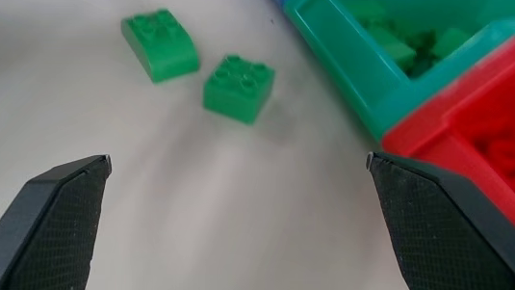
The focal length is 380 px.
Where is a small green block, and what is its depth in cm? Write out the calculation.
Position in the image: (238, 90)
Edges: (227, 116), (247, 61)
Apparent size = √((247 - 227)² + (116 - 61)²) = 59 px
Physical size ≈ 3.5 cm
Depth = focal length × physical size / apparent size = 380 × 3.5 / 59 = 22.5 cm
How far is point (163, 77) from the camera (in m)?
0.240
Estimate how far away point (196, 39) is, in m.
0.275
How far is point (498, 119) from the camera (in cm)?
17.1
